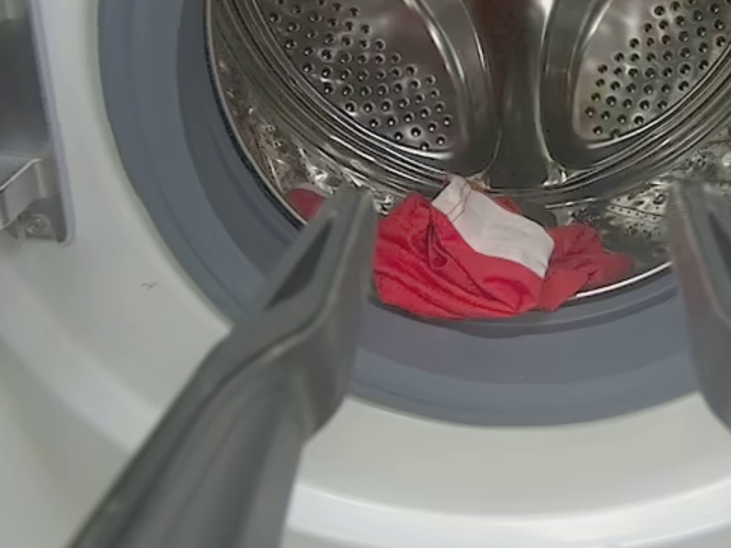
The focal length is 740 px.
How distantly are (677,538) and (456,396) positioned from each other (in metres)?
0.15

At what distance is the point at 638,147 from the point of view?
688 millimetres

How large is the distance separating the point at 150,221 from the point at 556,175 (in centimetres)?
47.3

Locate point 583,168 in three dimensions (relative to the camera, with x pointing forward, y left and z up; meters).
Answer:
(0.716, -0.213, 0.102)

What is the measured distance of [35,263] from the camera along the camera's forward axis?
0.37 meters

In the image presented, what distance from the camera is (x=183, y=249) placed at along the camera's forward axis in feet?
1.17

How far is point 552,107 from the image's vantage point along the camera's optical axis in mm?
684

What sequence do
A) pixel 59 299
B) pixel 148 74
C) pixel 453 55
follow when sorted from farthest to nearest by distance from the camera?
pixel 453 55 → pixel 59 299 → pixel 148 74

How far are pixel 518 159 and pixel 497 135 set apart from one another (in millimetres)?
34

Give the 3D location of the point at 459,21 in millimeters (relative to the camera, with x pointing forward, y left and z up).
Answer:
(644, -80, 222)

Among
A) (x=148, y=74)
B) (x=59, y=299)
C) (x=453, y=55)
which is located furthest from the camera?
(x=453, y=55)

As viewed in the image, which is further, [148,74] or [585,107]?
[585,107]

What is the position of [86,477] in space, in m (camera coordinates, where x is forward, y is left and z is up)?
(0.427, 0.134, -0.099)

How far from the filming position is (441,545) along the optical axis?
1.428 feet

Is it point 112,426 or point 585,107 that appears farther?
point 585,107

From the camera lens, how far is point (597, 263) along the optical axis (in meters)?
0.47

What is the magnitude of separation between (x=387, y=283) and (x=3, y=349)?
0.18 m

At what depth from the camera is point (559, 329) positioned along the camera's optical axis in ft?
1.38

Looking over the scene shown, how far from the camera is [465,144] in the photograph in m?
0.72

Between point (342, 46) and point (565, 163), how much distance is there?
0.24 meters

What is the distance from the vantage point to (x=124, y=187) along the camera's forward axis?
0.34 meters

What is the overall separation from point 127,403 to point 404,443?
0.449 ft
